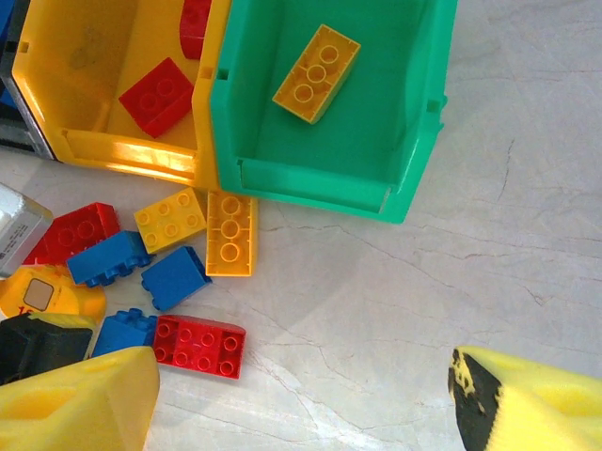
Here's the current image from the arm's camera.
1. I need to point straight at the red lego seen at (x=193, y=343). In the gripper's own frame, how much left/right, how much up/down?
left 7.3 centimetres / down 11.0 centimetres
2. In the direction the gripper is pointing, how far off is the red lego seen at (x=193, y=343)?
12.2 centimetres
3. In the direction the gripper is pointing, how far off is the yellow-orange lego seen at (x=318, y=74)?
20.6 centimetres
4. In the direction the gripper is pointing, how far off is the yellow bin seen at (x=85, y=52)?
20.9 centimetres
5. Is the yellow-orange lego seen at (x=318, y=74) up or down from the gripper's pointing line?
up
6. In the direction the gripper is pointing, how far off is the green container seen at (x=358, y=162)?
19.1 centimetres
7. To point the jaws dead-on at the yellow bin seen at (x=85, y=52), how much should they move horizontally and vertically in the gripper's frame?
left 14.7 centimetres / up 6.9 centimetres
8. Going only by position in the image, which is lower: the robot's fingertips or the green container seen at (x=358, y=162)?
the robot's fingertips
